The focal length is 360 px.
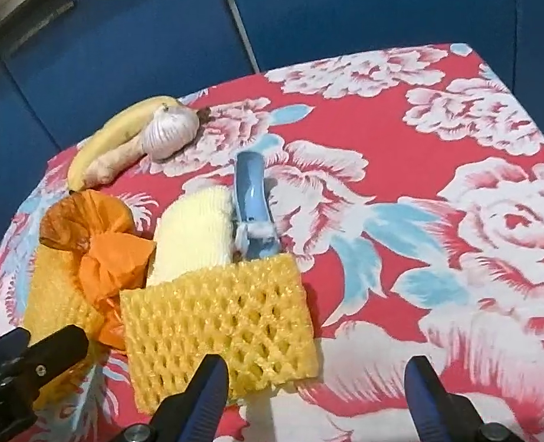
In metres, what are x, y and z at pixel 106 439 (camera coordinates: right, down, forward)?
(-0.088, 0.105, 0.145)

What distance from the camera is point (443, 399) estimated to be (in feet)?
0.26

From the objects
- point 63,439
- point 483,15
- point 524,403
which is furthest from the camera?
point 483,15

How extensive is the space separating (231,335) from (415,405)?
74 millimetres

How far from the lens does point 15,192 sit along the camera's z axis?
24.44 inches

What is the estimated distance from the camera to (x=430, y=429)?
7.7cm

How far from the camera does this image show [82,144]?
1.509 ft

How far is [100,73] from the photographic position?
1.659 feet

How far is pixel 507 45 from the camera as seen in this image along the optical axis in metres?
0.49

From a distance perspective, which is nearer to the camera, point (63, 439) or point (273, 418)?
point (273, 418)

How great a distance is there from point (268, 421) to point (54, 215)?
15.7cm

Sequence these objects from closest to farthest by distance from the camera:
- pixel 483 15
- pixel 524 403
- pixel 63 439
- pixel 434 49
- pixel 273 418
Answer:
pixel 524 403
pixel 273 418
pixel 63 439
pixel 434 49
pixel 483 15

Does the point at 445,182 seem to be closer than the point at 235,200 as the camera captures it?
Yes

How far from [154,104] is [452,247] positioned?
1.032 feet

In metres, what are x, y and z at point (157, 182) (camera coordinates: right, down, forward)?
(-0.096, -0.033, 0.290)

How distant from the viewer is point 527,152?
183mm

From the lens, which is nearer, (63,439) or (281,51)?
(63,439)

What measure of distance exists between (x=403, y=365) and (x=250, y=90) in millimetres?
310

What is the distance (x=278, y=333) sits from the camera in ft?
0.44

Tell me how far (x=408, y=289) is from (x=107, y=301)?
0.496 feet

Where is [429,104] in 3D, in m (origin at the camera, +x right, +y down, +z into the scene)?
(0.116, -0.093, 0.248)

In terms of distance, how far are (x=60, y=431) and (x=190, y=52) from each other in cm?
51.2

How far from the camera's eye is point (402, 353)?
131mm
